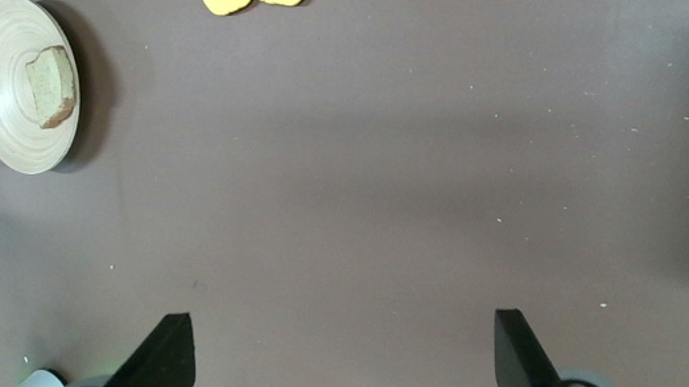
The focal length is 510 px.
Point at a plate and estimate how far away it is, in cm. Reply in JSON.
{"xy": [15, 27], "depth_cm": 88.8}
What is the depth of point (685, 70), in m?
0.498
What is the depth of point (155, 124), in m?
0.808
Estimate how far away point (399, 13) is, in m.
0.615
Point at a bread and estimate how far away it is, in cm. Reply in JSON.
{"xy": [50, 75], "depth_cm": 84.5}
